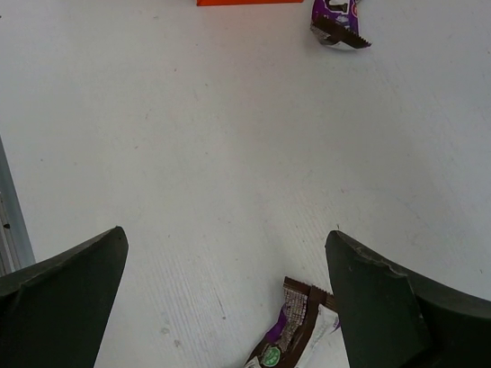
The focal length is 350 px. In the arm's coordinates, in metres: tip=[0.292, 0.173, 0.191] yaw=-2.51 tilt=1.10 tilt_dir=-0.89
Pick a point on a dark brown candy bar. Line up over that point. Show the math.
Dark brown candy bar: pixel (274, 361)
Spot straight below the gripper: (251, 258)
Offset right in the picture ≈ 0.020 m
Offset up in the picture ≈ -0.080 m
Picture right, in the arm's axes = (cos(yaw), sin(yaw)) = (cos(-2.51), sin(-2.51)) = (-0.807, -0.590)
Picture up, in the arm's axes = (-sin(yaw), cos(yaw)) = (0.590, -0.807)
Move = offset right × picture right + offset up × picture up = 0.020 × (-0.807, -0.590) + (-0.080) × (0.590, -0.807) = (-0.063, 0.053) m
New position = tip + move = (0.292, 0.173) + (-0.063, 0.053) = (0.229, 0.226) m
Length of the move = √((-0.063)² + 0.053²) = 0.082 m
Lined up already (within 0.02 m)? 0.082 ≥ 0.02, so no
